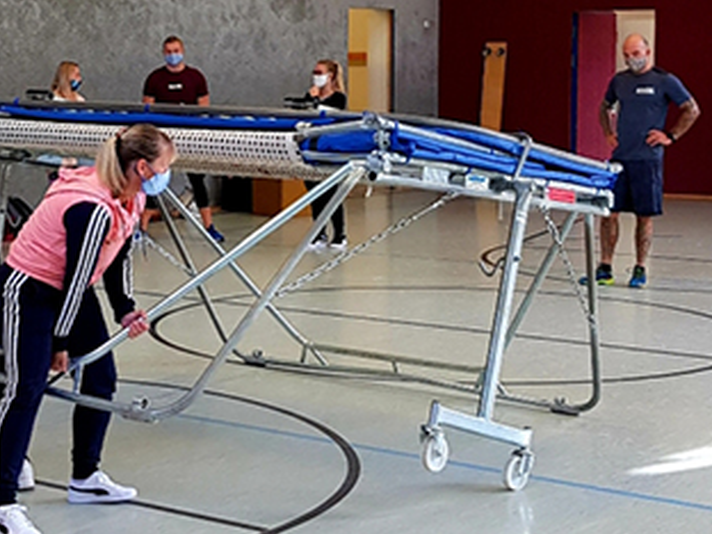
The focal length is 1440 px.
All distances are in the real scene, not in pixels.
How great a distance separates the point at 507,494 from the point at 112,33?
34.4ft

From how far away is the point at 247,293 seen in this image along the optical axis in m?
9.68

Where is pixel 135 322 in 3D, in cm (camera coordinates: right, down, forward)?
(-69, 18, 465)

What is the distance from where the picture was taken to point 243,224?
47.6 ft

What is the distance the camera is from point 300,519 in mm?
4863

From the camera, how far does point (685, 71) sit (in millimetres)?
17279

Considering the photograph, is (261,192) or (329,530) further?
(261,192)

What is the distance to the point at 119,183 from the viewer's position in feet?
14.9

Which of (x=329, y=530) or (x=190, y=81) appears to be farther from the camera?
(x=190, y=81)

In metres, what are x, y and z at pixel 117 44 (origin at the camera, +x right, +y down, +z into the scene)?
(-2.39, -2.24, 14.77)

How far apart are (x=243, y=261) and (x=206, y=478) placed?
595 cm

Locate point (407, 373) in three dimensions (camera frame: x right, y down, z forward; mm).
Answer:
(256, 528, 7187)

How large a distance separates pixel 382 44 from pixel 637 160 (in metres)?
9.06

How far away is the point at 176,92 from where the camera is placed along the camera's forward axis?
45.4 ft

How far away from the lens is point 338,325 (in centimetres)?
858

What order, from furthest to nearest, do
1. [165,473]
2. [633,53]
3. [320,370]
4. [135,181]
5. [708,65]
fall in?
[708,65] → [633,53] → [320,370] → [165,473] → [135,181]

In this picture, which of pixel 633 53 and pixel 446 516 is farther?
pixel 633 53

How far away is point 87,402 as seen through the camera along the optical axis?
4829 mm

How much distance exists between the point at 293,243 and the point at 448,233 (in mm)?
1482

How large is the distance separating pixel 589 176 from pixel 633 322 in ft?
9.60

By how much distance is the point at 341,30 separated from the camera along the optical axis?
17.4m

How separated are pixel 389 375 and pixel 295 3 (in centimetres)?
1066

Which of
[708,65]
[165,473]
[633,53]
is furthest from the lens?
[708,65]
